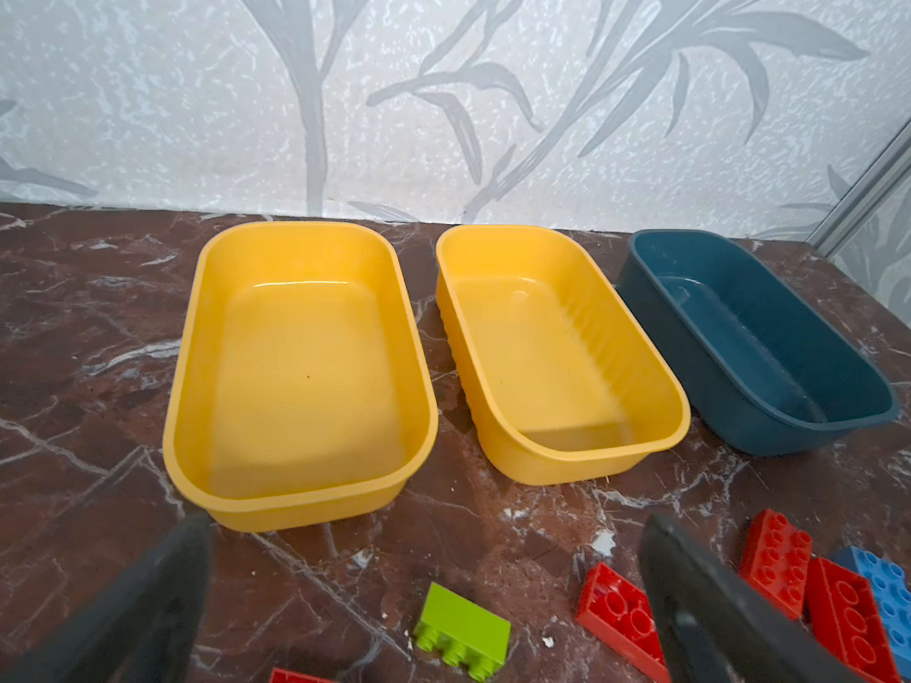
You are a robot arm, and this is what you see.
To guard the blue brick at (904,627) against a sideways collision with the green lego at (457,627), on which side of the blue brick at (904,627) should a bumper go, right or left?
left
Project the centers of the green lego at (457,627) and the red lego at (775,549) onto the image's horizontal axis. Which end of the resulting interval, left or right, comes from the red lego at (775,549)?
right
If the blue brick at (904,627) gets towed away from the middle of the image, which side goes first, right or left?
right
